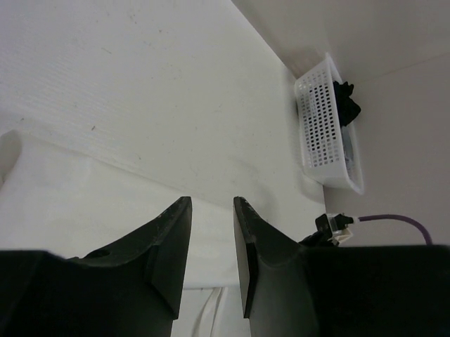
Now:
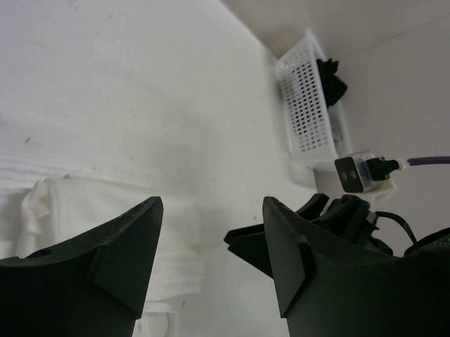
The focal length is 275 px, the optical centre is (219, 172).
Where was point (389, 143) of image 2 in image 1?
[398, 166]
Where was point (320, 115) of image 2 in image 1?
[333, 133]
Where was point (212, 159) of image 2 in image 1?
[234, 163]
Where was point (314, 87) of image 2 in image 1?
[330, 107]
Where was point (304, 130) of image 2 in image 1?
[318, 146]
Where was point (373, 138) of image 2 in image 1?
[382, 160]
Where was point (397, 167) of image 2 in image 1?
moved
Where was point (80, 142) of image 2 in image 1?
[131, 135]
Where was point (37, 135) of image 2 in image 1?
[100, 124]
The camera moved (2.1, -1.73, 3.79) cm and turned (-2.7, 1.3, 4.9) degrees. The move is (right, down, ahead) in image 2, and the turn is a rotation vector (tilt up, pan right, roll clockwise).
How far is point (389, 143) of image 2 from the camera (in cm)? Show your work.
Match in image 1: (398, 166)
Lens distortion: small
Without the rotation = (398, 166) rotated by (2.7, -1.3, -4.9) degrees = (388, 138)
Parallax in y = 138 - 143 = -5 px, too small to triangulate
Depth by eye ≈ 72.9 cm
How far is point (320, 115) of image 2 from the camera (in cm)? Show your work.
Match in image 1: (333, 133)
Lens distortion: small
Without the rotation = (333, 133) rotated by (2.7, -1.3, -4.9) degrees = (322, 111)
Parallax in y = 111 - 115 = -4 px, too small to triangulate
Depth by eye ≈ 59.7 cm
